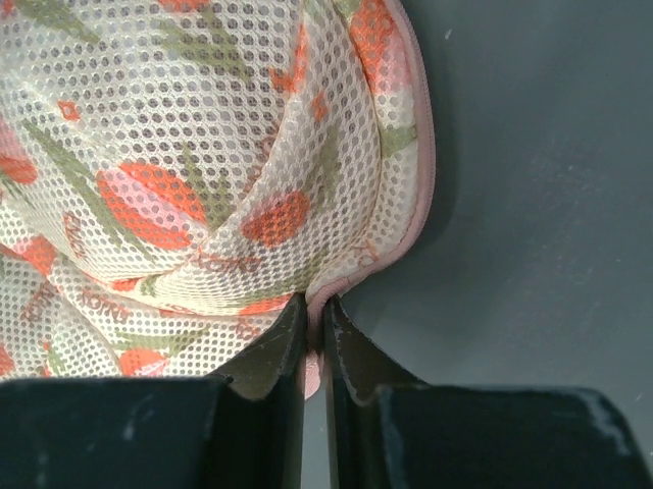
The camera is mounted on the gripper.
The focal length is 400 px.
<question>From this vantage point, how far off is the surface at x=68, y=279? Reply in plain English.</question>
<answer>From where the picture was taken, the surface at x=68, y=279 is about 6.4 in away.</answer>
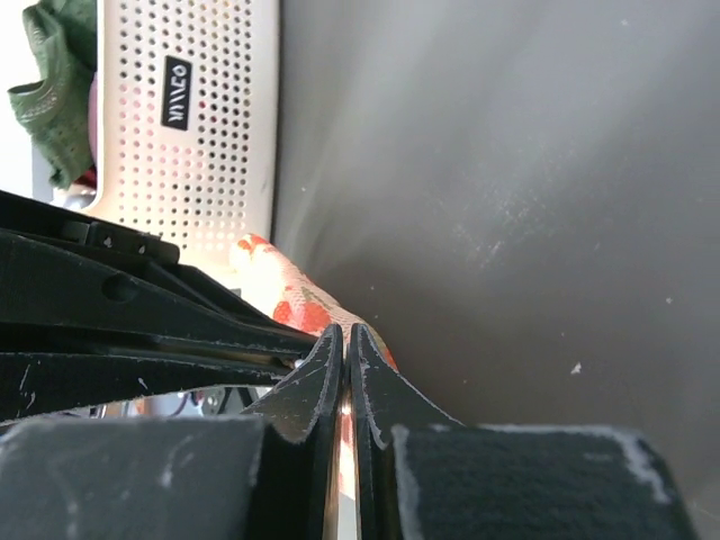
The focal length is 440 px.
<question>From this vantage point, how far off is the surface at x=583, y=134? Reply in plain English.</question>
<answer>From where the picture was taken, the surface at x=583, y=134 is about 8.2 in away.</answer>
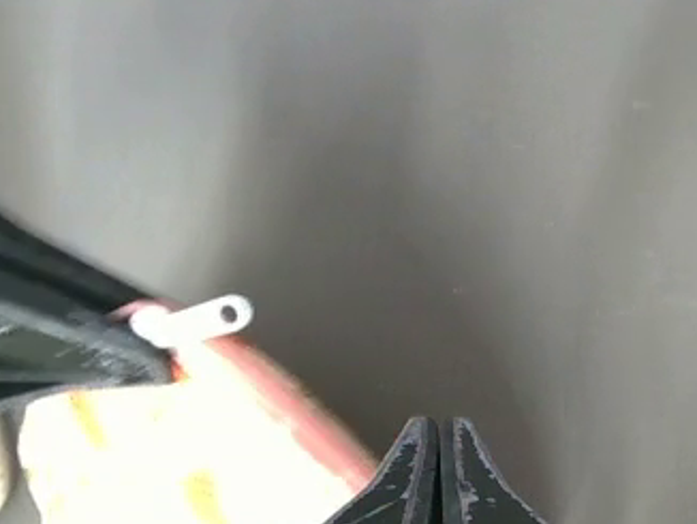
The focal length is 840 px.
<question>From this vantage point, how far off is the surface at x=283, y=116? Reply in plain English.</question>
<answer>From where the picture was taken, the surface at x=283, y=116 is about 12.2 in away.</answer>
